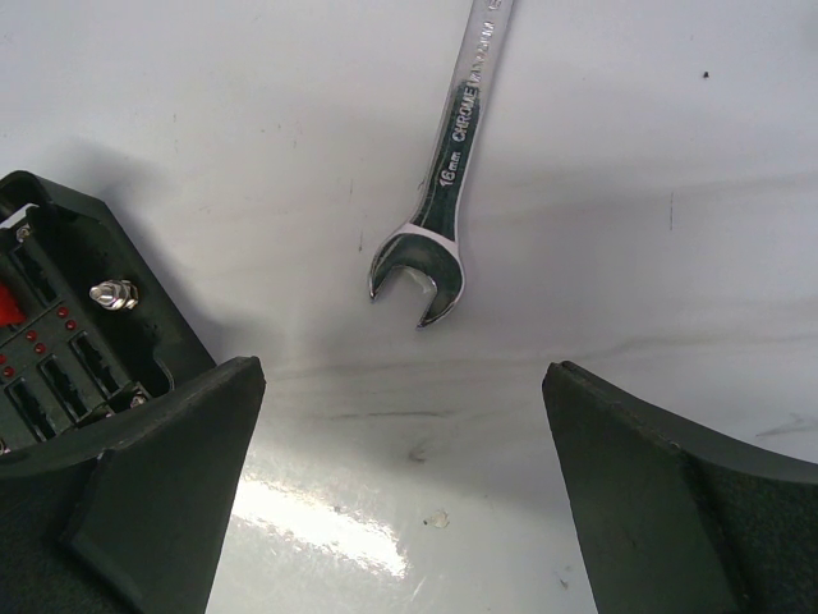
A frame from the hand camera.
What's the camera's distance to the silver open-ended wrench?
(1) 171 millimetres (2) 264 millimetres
(1) 171 millimetres
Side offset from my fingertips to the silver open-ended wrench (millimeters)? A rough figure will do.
9 millimetres right
